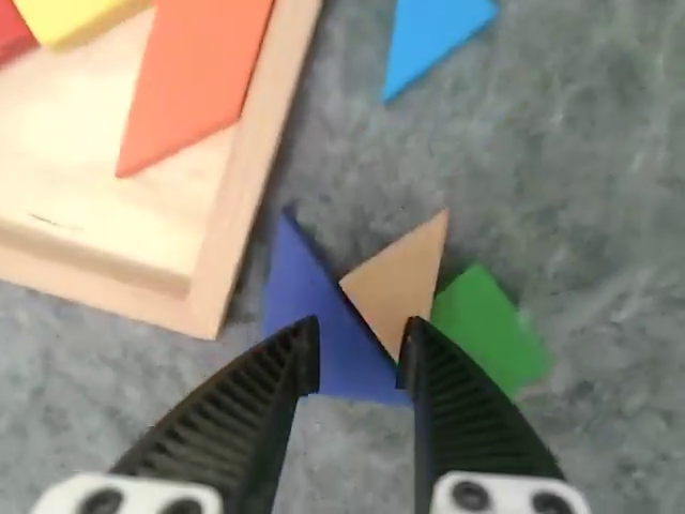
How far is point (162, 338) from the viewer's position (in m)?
0.142

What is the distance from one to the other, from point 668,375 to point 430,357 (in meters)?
0.087

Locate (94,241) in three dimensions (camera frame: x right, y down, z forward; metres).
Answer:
(-0.065, -0.003, 0.131)

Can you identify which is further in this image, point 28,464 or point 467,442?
point 28,464

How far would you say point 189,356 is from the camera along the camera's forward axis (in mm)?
143

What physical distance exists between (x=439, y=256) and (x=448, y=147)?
0.030m

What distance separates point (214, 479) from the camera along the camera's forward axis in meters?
0.077

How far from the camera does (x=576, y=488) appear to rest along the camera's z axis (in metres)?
0.153

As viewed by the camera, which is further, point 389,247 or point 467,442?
point 389,247

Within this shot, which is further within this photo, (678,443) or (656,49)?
(678,443)

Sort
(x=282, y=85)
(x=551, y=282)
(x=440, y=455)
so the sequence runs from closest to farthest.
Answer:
(x=440, y=455) → (x=282, y=85) → (x=551, y=282)

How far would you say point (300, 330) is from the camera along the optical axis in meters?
0.116

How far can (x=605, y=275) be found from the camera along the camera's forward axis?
0.139 m

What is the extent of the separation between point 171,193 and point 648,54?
13.0 centimetres

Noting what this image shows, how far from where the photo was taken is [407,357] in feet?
0.389

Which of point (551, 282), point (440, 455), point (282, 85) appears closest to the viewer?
point (440, 455)

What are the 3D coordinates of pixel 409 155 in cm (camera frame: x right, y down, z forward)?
(2.0, -2.6, 13.3)

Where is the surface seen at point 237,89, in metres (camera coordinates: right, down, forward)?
(-0.024, -0.039, 0.118)

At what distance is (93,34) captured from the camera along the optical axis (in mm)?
119

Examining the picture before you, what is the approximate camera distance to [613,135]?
13.1 cm

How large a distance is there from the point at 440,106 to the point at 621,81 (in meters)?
0.047

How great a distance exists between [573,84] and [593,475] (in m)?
0.118

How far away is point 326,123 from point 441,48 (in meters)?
0.034
